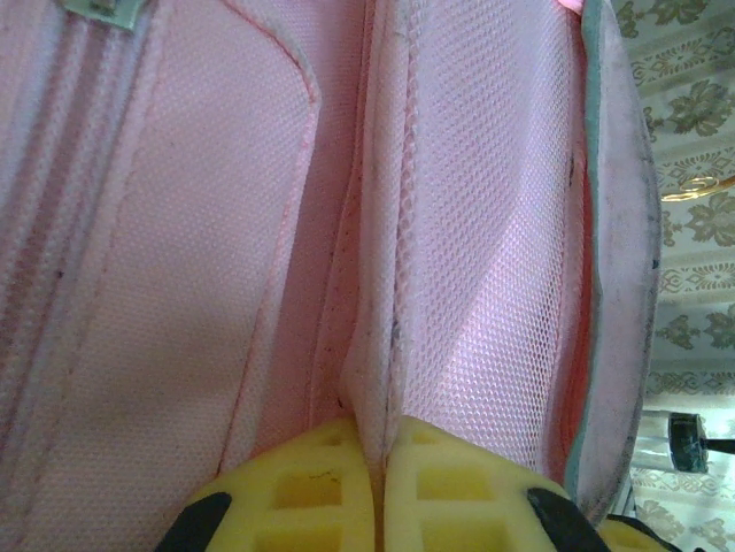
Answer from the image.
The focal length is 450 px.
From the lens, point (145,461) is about 2.9 in away.
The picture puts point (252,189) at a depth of 3.3 in.
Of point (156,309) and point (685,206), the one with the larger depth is point (685,206).
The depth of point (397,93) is 3.3 in.
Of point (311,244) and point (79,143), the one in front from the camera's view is point (79,143).
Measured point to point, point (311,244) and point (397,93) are 1.3 in apart.
